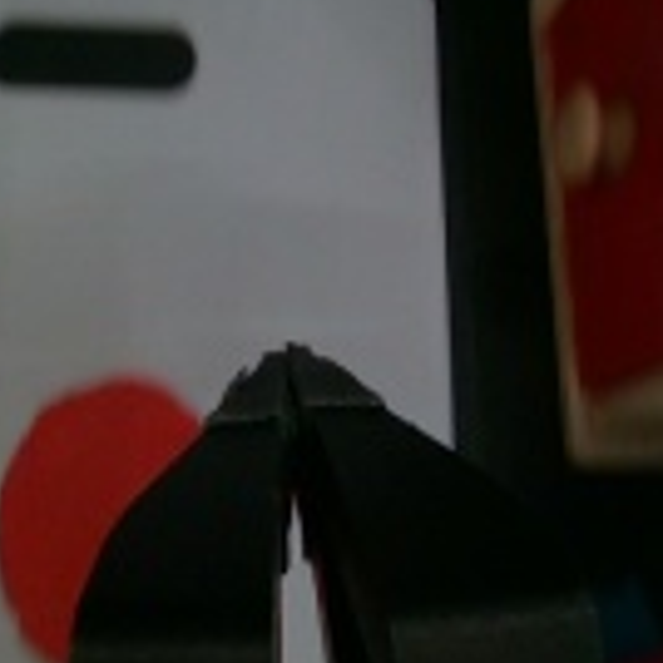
depth reading for the spot at pixel (299,620): 261 millimetres.
estimated depth of the spot at pixel (517,136): 307 millimetres.
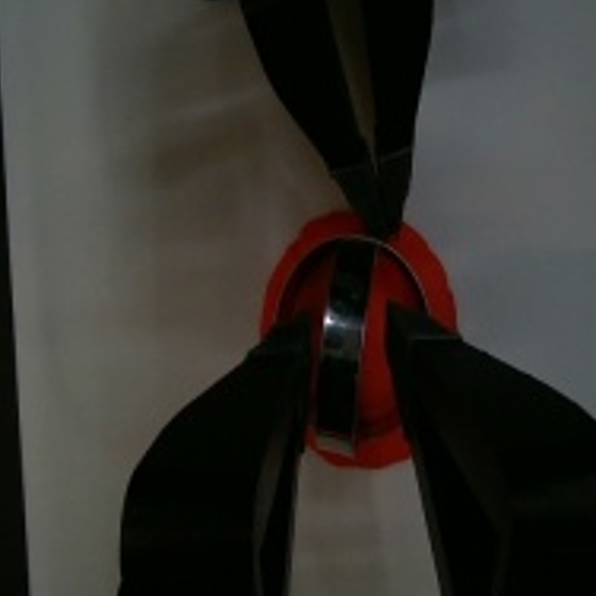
depth reading for the spot at pixel (201,103): 219 millimetres.
estimated depth of the spot at pixel (302,324): 130 millimetres.
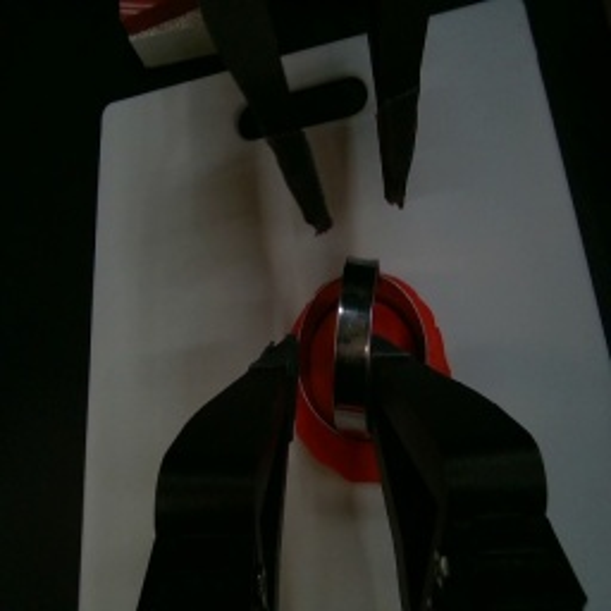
depth reading for the spot at pixel (266,323): 204 millimetres.
estimated depth of the spot at pixel (282,220): 215 millimetres.
